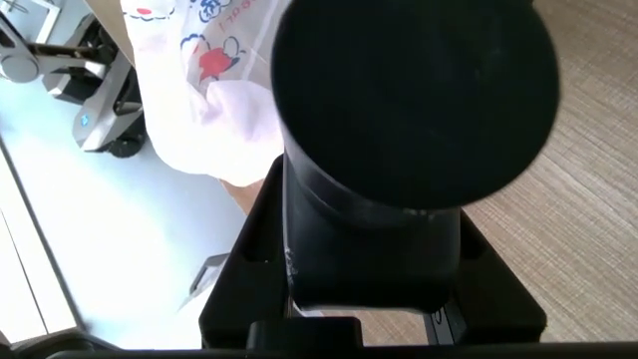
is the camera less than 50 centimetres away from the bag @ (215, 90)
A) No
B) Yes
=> B)
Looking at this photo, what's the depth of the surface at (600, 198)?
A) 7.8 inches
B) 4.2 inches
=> A)
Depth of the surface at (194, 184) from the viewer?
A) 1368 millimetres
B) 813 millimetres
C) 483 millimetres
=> A)
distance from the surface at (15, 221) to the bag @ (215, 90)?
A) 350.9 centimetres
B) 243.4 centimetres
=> B)
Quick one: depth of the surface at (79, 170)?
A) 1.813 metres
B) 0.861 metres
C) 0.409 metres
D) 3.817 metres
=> A)
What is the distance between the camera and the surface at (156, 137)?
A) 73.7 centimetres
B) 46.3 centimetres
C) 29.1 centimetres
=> C)
